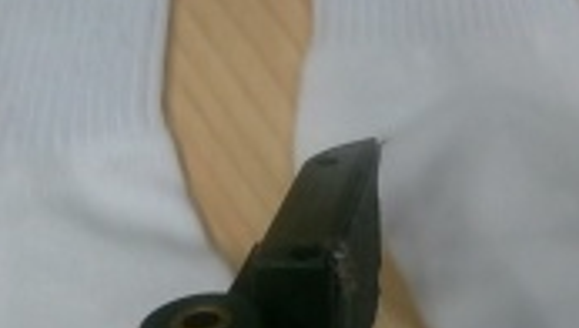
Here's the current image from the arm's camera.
Depth estimate for the surface at (78, 21), please. In inches, please.
around 7.7 inches
Distance of the surface at (537, 88) from the lens, in inches?
around 7.0 inches
what depth is the surface at (440, 78) at
In inches, please.
around 7.2 inches
Estimate, in the real 3D scene, the distance from the surface at (440, 78) to the surface at (55, 222). In inches, please.
around 3.8 inches
How far apart are the surface at (486, 272) and the surface at (537, 88) in real space, point to point, in inches?
around 2.0 inches
Could you work out the distance between the surface at (21, 128) and the surface at (58, 232), in inches?
around 1.1 inches
What is the depth value of the surface at (21, 128), in inches?
around 7.2 inches
How much distance separates the camera from the surface at (55, 222), in inches?
around 6.8 inches
